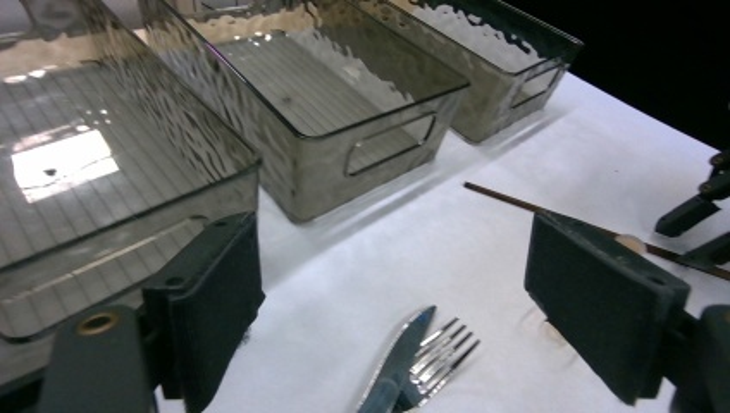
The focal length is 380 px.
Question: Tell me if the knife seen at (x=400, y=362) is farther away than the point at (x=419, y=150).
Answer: no

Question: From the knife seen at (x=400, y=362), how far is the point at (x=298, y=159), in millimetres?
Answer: Looks like 126 millimetres.

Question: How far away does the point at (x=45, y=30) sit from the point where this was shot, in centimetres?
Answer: 30 centimetres from the camera.

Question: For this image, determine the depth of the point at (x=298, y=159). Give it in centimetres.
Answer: Around 21 centimetres.

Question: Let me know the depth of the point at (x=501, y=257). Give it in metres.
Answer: That's 0.27 metres.

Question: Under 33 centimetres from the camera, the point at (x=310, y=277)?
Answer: yes

